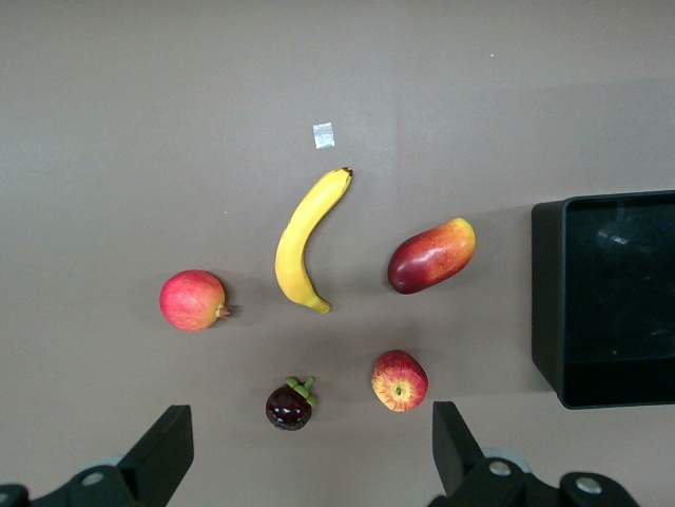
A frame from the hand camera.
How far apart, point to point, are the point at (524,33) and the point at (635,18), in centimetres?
around 12.9 centimetres
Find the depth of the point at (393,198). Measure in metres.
around 0.529 metres
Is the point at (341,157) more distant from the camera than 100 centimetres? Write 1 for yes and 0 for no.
0
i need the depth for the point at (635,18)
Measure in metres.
around 0.485 metres
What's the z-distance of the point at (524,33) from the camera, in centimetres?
around 49.2 centimetres
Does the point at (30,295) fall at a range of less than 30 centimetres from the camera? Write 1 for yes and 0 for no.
0
